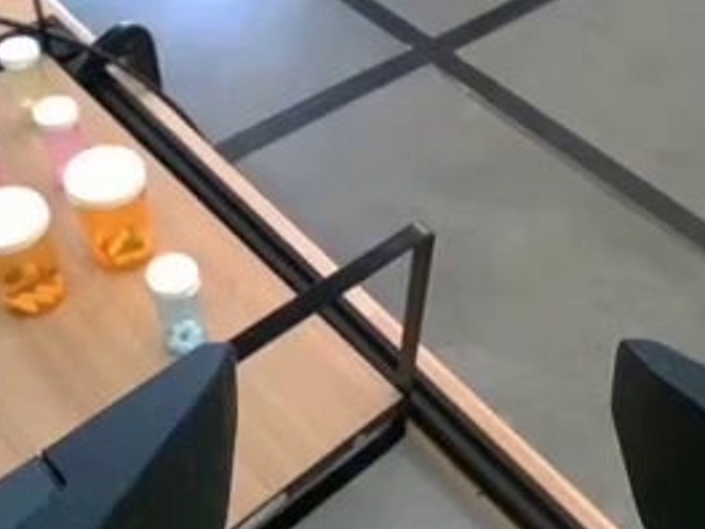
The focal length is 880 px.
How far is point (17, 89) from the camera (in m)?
0.638
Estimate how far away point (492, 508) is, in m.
0.474
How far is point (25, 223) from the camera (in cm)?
46.0
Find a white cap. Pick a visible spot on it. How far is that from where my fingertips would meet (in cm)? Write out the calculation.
Where the fingertips would meet: at (450, 397), depth ≈ 10.9 cm
White cap: at (105, 177), depth ≈ 48.1 cm
Forward = object depth - fingertip depth = 48.1 - 10.9 = 37.2 cm
Right of the fingertips ≈ -15.4 cm
Down from the fingertips ≈ -5.8 cm
Total distance = sqrt(forward^2 + right^2 + down^2) = sqrt(37.2^2 + (-15.4)^2 + (-5.8)^2) = 40.7 cm
